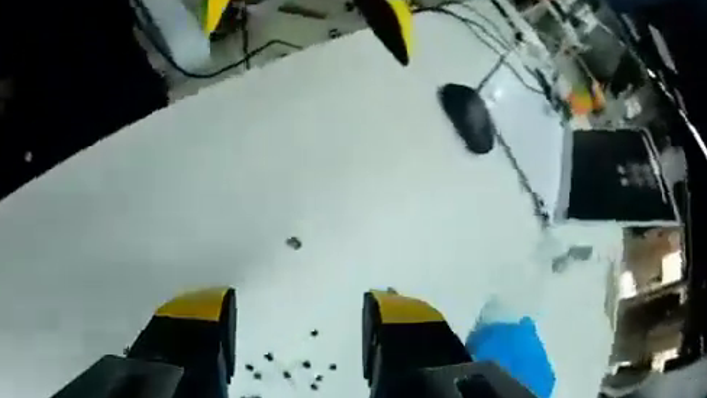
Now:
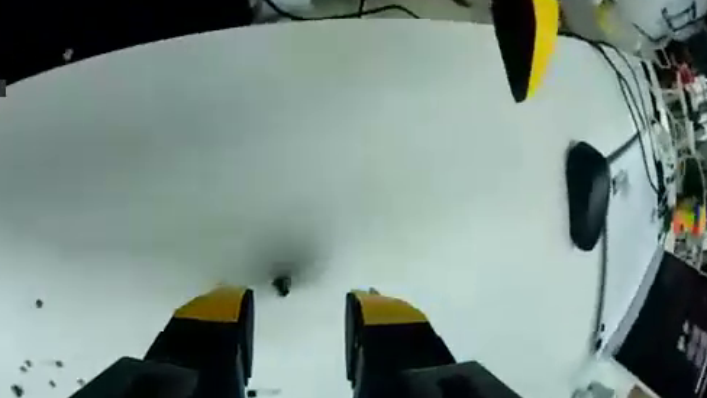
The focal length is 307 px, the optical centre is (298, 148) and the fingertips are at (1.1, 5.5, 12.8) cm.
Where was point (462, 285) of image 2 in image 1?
[400, 221]
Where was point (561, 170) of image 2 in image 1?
[441, 111]
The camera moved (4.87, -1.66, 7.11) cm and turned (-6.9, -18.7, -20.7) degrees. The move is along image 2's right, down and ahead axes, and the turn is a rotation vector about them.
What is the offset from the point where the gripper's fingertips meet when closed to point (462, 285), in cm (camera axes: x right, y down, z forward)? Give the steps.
Match in image 1: (400, 221)
Lens distortion: too large to triangulate
Depth ≈ 15.4 cm
Right of the camera ≈ 10.0 cm
Down from the camera ≈ 8.4 cm
Offset = (right, down, depth) - fingertips = (10.0, 8.4, 15.4) - (1.1, 5.5, 12.8) = (8.9, 2.9, 2.6) cm
If I closed now, would that point be between the fingertips? no
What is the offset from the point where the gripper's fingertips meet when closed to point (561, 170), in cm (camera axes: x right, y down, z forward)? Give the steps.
Match in image 1: (441, 111)
Lens distortion: too large to triangulate
Depth ≈ 19.2 cm
Right of the camera ≈ 22.8 cm
Down from the camera ≈ 1.9 cm
Offset = (right, down, depth) - fingertips = (22.8, 1.9, 19.2) - (1.1, 5.5, 12.8) = (21.7, -3.6, 6.4) cm
If I closed now, would that point be between the fingertips? no
